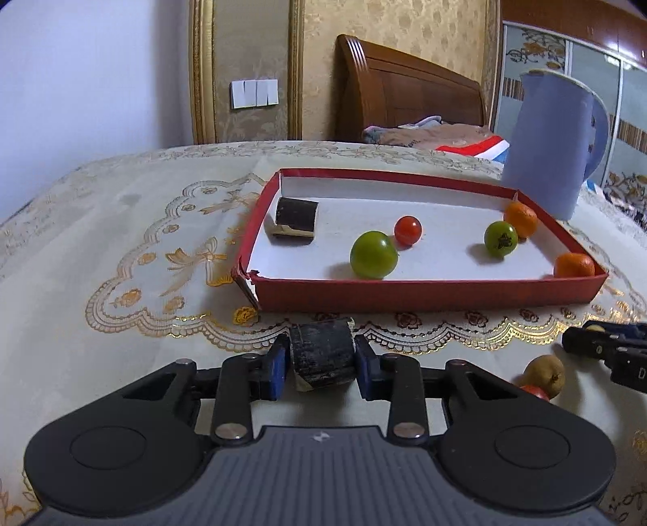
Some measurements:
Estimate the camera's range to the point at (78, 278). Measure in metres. 0.212 m
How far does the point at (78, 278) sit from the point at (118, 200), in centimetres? 18.2 cm
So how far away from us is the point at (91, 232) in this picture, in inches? 11.0 in
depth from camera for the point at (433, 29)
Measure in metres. 1.374 m
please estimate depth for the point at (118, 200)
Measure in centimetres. 34.9 cm
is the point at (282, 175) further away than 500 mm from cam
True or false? false
